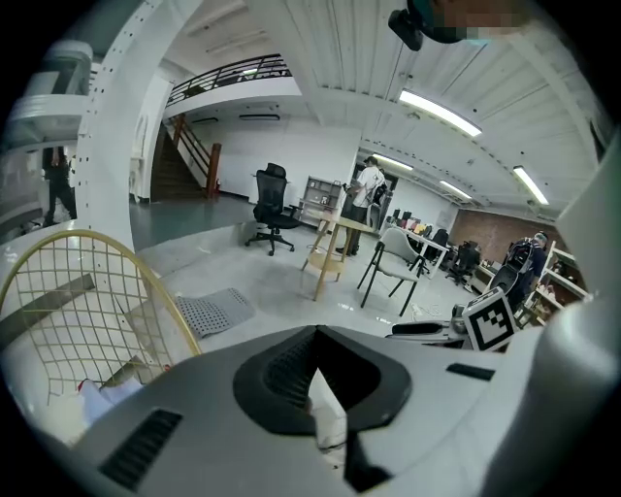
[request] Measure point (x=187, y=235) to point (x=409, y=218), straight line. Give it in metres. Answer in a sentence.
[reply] The estimated distance from point (x=409, y=218) to point (x=187, y=235) is 4.789 m.
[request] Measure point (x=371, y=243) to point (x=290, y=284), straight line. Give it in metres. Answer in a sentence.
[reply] The estimated distance from point (x=290, y=284) to point (x=371, y=243) is 3.430 m.
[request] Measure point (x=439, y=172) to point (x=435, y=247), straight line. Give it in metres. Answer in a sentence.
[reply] The estimated distance from point (x=435, y=247) to point (x=439, y=172) is 2.760 m.
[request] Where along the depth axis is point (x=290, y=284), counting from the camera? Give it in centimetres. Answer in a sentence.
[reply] The camera is separated from point (x=290, y=284) by 137.6 cm.
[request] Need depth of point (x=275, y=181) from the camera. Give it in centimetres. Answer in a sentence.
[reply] From the viewpoint of this photo, point (x=275, y=181) is 188.7 cm away.
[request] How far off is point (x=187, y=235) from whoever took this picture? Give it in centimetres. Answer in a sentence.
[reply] The z-distance from the camera to point (x=187, y=235) is 108.6 cm.
